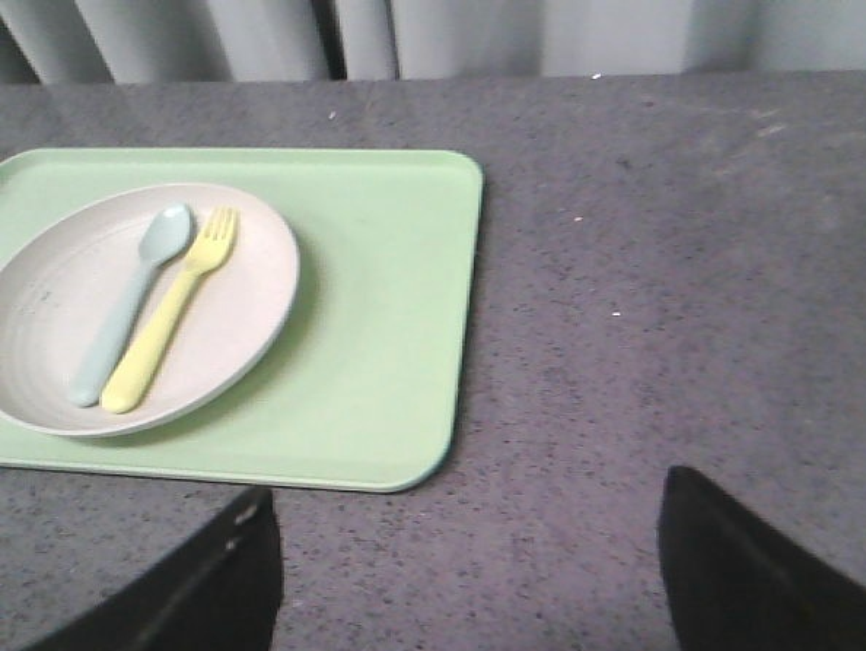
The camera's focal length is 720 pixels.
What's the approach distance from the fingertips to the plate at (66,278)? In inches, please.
around 14.1 inches
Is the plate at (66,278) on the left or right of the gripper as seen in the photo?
left
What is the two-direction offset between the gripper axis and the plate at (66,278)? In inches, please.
left by 10.4 inches; down by 2.4 inches
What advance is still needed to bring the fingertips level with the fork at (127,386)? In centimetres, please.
around 27.8 centimetres
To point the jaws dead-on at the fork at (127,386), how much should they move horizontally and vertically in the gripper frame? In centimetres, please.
left by 19.7 centimetres; down by 10.3 centimetres
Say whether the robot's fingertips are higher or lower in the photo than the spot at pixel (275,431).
lower
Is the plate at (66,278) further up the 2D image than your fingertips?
yes
